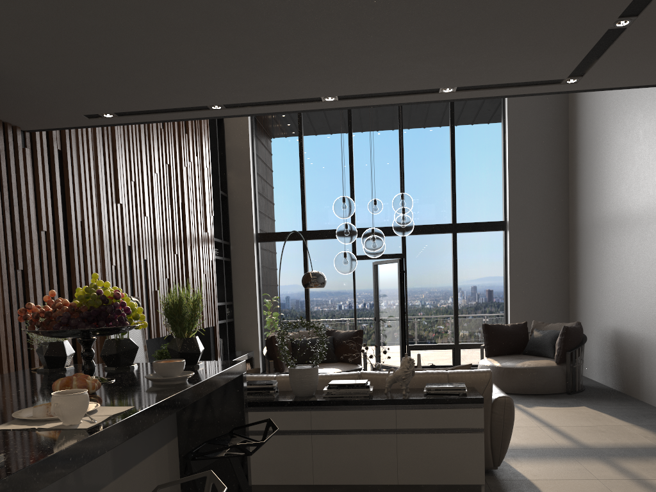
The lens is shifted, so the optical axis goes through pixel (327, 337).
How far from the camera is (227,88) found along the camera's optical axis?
130 inches

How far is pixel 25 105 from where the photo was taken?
3467 mm

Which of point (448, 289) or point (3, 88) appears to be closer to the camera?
point (3, 88)

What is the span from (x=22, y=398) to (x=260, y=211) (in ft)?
28.4

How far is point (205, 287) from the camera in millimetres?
7887

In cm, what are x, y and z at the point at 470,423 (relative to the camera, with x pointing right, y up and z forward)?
(94, -57, 370)

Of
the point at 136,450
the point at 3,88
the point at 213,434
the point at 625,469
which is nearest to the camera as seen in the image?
the point at 136,450

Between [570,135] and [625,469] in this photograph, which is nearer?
[625,469]

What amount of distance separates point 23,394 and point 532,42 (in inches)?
111

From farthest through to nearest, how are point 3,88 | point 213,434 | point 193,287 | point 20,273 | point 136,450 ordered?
1. point 193,287
2. point 20,273
3. point 3,88
4. point 213,434
5. point 136,450

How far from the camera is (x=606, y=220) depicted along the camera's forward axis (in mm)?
7577

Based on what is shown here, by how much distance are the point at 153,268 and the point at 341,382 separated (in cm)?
313

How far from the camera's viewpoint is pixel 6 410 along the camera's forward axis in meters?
1.42

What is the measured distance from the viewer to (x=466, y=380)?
4098 mm

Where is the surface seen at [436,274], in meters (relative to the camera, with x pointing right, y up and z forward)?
(1.88, 1.08, 9.68)

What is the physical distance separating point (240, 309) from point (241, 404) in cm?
762

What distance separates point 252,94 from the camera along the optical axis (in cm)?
342

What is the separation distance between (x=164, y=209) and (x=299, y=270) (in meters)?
3.73

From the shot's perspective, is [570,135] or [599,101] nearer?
[599,101]

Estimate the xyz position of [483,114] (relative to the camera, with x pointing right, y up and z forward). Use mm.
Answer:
(2612, 3734, 9391)

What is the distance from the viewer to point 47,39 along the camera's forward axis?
261 cm

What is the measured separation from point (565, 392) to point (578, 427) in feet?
6.41

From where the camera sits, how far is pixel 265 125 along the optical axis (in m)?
9.78
